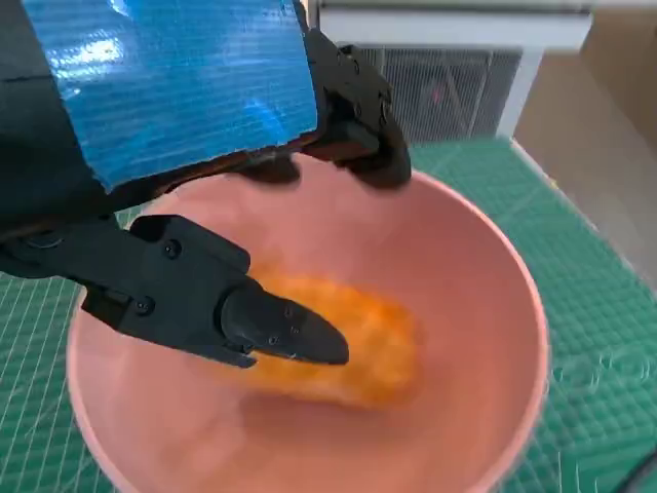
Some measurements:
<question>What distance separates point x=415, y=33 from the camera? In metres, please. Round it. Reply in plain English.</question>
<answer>The depth of point x=415, y=33 is 0.81 m.</answer>
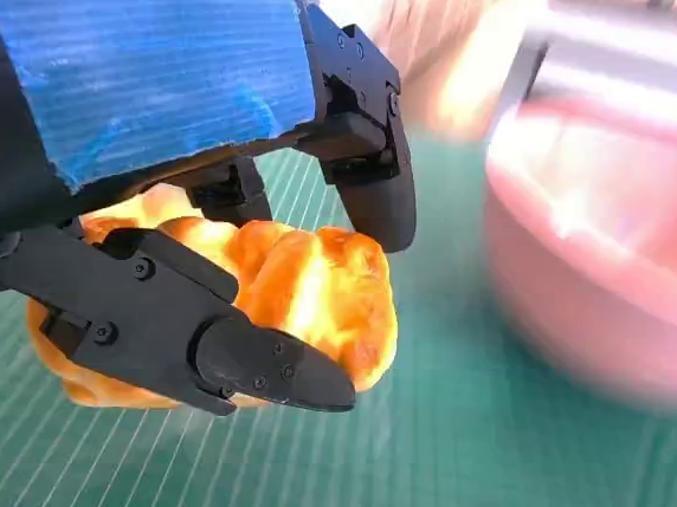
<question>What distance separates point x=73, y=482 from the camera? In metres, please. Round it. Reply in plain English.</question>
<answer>The depth of point x=73, y=482 is 0.17 m.</answer>
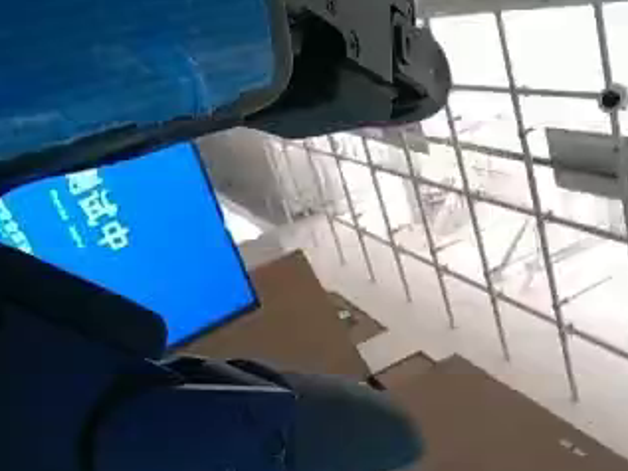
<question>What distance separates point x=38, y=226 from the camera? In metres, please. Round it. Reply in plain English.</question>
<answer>The depth of point x=38, y=226 is 1.19 m.</answer>
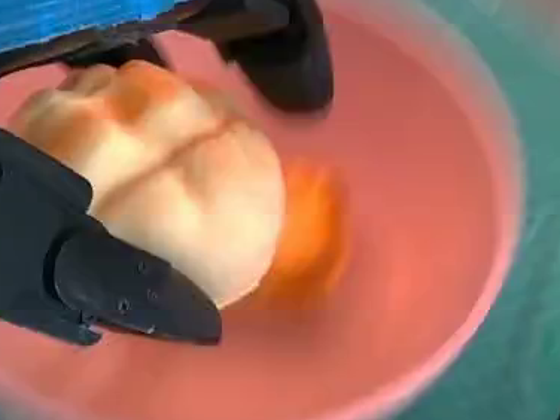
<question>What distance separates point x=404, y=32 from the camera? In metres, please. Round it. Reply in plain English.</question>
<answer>The depth of point x=404, y=32 is 0.23 m.</answer>
